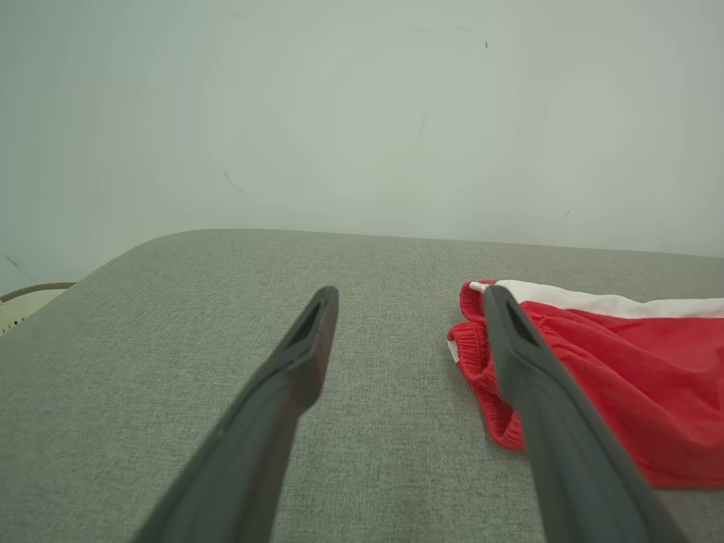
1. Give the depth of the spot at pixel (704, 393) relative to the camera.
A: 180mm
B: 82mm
A: 180mm
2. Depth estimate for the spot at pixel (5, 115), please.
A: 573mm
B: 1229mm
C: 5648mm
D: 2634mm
A: 573mm
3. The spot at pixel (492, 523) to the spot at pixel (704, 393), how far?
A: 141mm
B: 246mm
A: 141mm
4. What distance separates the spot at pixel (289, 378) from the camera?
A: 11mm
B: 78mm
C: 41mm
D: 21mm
B: 78mm
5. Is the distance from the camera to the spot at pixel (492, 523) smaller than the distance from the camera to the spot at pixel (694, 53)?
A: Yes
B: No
A: Yes
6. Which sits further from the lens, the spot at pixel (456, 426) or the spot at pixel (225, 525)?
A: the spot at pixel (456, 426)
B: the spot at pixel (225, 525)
A: the spot at pixel (456, 426)
